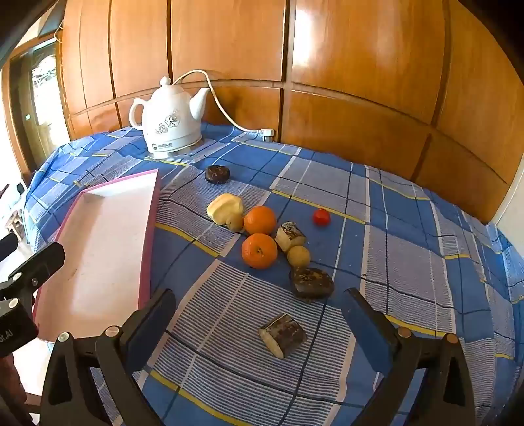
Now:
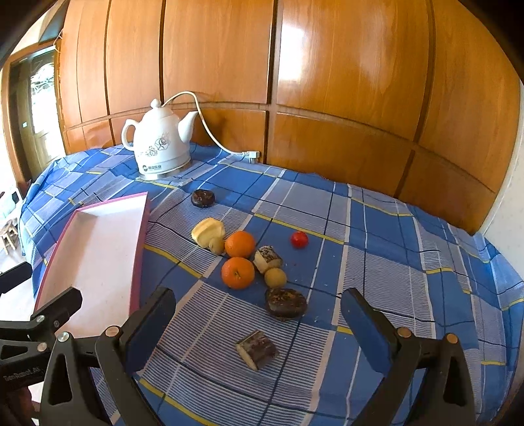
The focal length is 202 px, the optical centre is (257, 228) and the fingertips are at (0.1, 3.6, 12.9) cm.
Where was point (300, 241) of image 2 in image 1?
[322, 218]
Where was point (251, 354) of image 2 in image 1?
[278, 340]
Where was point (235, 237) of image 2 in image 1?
[256, 213]
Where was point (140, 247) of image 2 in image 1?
[151, 226]
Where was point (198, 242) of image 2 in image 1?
[215, 219]
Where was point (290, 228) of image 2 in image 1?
[311, 206]
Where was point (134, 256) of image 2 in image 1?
[144, 234]
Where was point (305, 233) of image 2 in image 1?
[326, 211]
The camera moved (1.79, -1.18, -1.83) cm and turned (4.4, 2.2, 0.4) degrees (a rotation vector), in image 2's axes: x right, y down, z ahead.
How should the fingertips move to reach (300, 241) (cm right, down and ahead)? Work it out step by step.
Same point in image 1: (322, 218)
Lens distortion: too large to triangulate
Estimated depth ≈ 29.9 cm
Right of the camera = (x - centre x) × depth / focal length = (300 - 257) × 29.9 / 202 = 6.4 cm
Down from the camera = (y - centre y) × depth / focal length = (241 - 228) × 29.9 / 202 = 1.9 cm
From the fingertips = (right, down, depth) - fingertips = (6.4, 1.9, 29.9) - (0.1, 3.6, 12.9) = (6.3, -1.7, 17.0) cm
Between the fingers? no
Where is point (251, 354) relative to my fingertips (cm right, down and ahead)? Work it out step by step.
Same point in image 1: (278, 340)
Lens distortion: too large to triangulate
Estimated depth ≈ 15.4 cm
Right of the camera ≈ -0.5 cm
Down from the camera ≈ 11.2 cm
From the fingertips = (right, down, depth) - fingertips = (-0.5, 11.2, 15.4) - (0.1, 3.6, 12.9) = (-0.6, 7.6, 2.5) cm
Between the fingers? no
